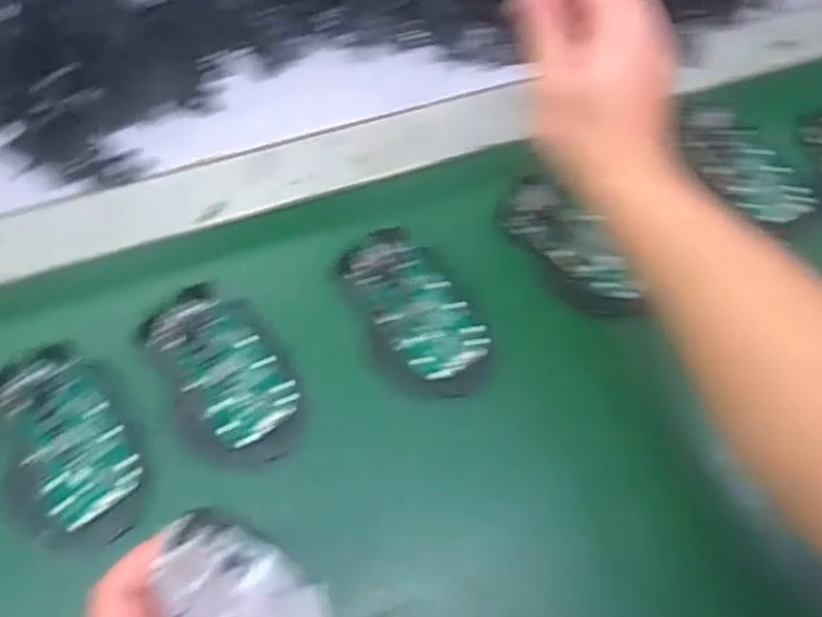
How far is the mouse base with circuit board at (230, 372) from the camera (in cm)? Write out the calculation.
Endpoints: (185, 288), (270, 460)
Physical size ≈ 11.4 cm
Size in the image = √((270 - 185)² + (460 - 288)²) = 192 px
Focal length ≈ 730 px
Distance = focal length × physical size / size in the image = 730 × 11.4 / 192 = 43.3 cm
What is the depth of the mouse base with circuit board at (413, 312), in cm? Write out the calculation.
Endpoints: (358, 242), (469, 392)
Physical size ≈ 11.7 cm
Size in the image = √((469 - 358)² + (392 - 242)²) = 187 px
Distance = focal length × physical size / size in the image = 730 × 11.7 / 187 = 45.7 cm
